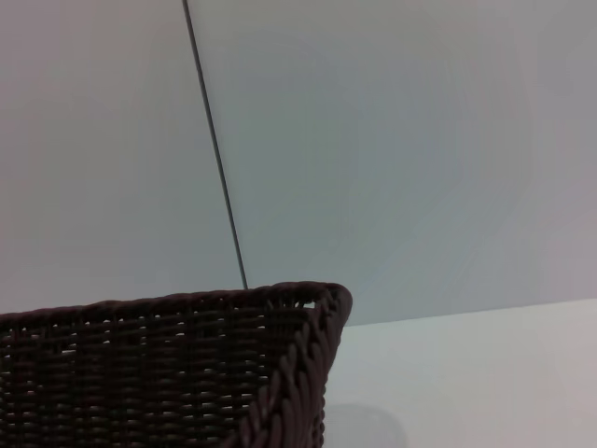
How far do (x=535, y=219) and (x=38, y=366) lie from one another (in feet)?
1.23

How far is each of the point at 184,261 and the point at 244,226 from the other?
6.4 centimetres

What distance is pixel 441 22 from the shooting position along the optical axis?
0.43 m

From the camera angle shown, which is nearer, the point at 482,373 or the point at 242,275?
the point at 482,373

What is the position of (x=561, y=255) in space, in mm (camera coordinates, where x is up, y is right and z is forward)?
(-25, 211, 469)

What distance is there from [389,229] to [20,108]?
1.041ft

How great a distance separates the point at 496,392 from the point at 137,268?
313 millimetres

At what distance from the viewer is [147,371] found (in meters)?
0.32

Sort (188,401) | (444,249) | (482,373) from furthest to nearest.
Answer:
(444,249)
(482,373)
(188,401)

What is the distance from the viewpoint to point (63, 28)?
447mm

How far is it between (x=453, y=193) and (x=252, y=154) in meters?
0.17

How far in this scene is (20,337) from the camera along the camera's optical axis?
33.4 centimetres

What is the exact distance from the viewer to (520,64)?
1.414ft

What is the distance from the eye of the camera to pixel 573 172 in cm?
44.8

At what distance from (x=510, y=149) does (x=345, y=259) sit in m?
0.16

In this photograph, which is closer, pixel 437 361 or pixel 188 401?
pixel 188 401

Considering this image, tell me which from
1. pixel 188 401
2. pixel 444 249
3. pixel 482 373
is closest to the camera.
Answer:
pixel 188 401

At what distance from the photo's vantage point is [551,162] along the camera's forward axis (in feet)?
1.47

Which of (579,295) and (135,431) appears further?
(579,295)

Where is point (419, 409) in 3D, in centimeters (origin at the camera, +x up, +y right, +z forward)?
(-12.5, 7.8, 38.7)

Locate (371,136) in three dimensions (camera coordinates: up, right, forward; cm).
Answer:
(7.2, 5.4, 45.7)

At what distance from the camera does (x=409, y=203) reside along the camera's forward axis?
1.542ft

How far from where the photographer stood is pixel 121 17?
17.51 inches
